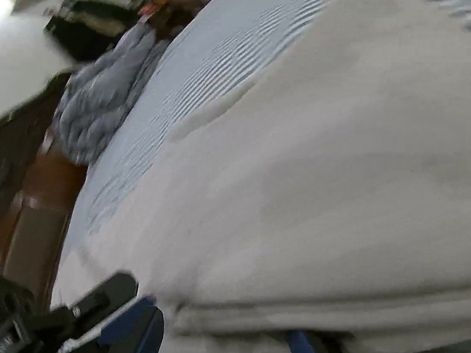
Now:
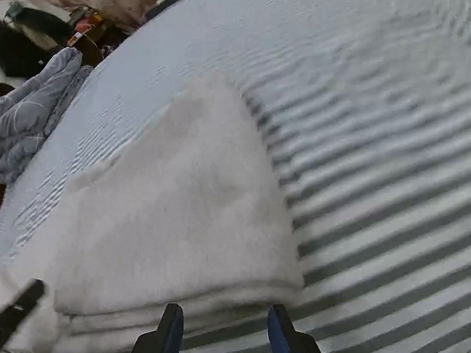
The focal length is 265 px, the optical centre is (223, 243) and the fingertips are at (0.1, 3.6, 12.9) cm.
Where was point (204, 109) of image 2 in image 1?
[385, 6]
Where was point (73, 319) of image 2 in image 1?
[181, 312]
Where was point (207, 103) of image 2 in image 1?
out of view
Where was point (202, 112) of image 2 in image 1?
[384, 10]
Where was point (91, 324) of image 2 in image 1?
[211, 322]
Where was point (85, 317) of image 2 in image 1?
[203, 310]
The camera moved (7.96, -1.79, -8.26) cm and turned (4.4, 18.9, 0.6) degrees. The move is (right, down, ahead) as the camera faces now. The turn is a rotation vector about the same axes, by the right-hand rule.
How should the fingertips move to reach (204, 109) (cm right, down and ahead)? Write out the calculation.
In image 1: (385, 6)
Lens distortion: too large to triangulate
Depth by eye: about 21.1 cm
Right of the camera: about -1.7 cm
Down from the camera: about -11.8 cm
Offset = (right, down, depth) - fingertips = (-1.7, -11.8, 21.1) - (0.1, 3.6, 12.9) = (-1.8, -15.4, 8.2) cm
Between the fingers? no
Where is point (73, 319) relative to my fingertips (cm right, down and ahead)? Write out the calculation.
In image 1: (181, 312)
Lens distortion: too large to triangulate
Depth by eye: about 22.1 cm
Right of the camera: about -14.6 cm
Down from the camera: about 7.5 cm
Offset = (right, down, depth) - fingertips = (-14.6, 7.5, 22.1) - (0.1, 3.6, 12.9) = (-14.7, 3.9, 9.2) cm
Between the fingers? no
